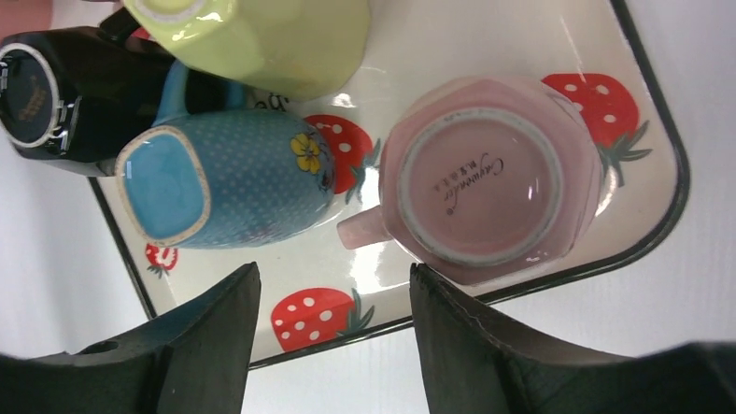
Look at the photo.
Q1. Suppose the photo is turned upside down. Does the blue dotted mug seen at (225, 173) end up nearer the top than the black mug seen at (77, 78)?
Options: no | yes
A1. yes

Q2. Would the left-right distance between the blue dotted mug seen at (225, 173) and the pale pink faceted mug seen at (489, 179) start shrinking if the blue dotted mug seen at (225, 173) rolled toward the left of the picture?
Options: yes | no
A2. no

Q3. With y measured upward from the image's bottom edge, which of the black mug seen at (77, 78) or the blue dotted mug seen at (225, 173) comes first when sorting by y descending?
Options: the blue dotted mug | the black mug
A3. the black mug

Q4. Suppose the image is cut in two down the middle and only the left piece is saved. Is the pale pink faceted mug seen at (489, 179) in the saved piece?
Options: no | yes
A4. no

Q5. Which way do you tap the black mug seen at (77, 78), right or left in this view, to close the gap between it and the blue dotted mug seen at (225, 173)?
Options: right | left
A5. right

